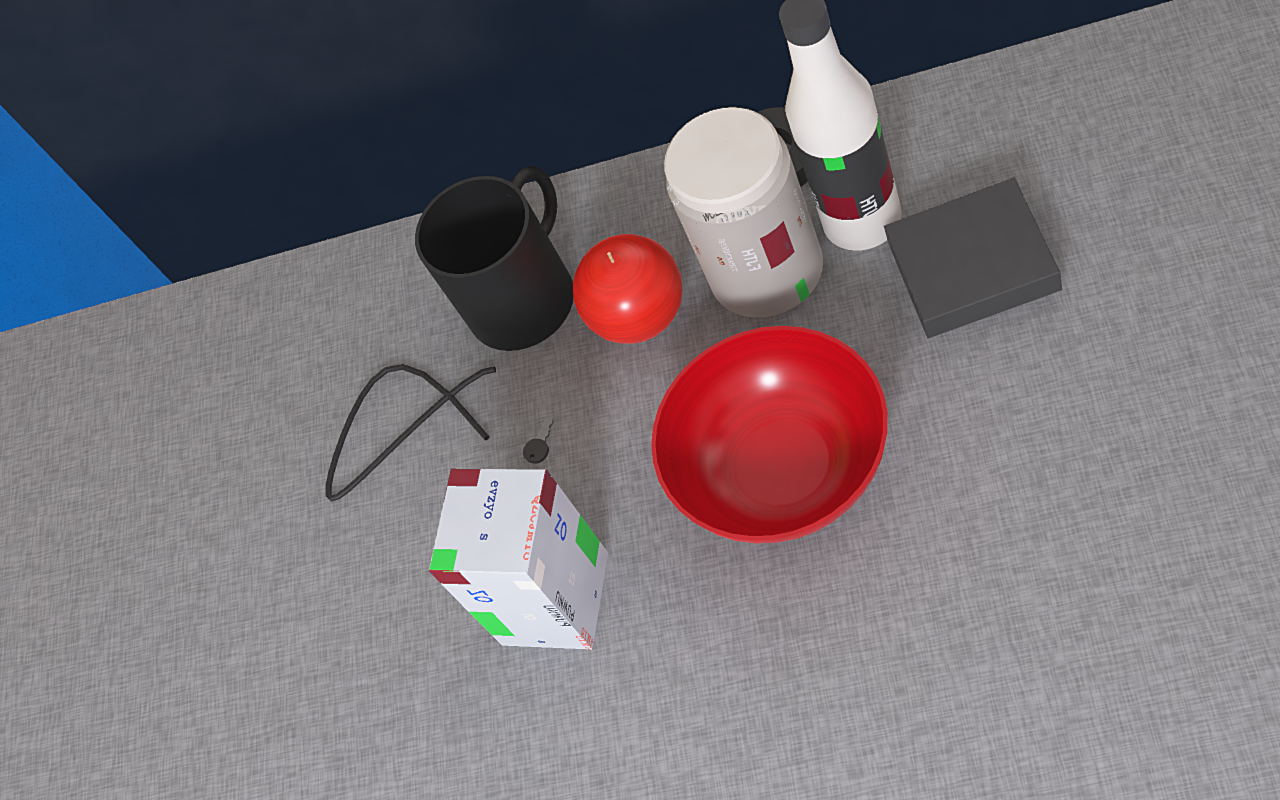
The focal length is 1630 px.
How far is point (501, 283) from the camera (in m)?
1.186
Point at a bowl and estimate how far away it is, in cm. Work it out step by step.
Location: (770, 434)
Endpoints: (652, 434), (886, 434)
Size in pixels = 886 - 652 = 234 px
Physical size ≈ 16.0 cm
Distance = focal length * physical size / size in pixels = 1630 * 16.0 / 234 = 111.5 cm
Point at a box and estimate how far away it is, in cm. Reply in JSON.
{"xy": [520, 558], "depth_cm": 101.3}
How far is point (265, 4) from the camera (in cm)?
151.6
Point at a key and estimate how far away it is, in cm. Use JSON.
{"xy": [538, 444], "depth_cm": 120.9}
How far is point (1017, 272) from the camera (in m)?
1.141
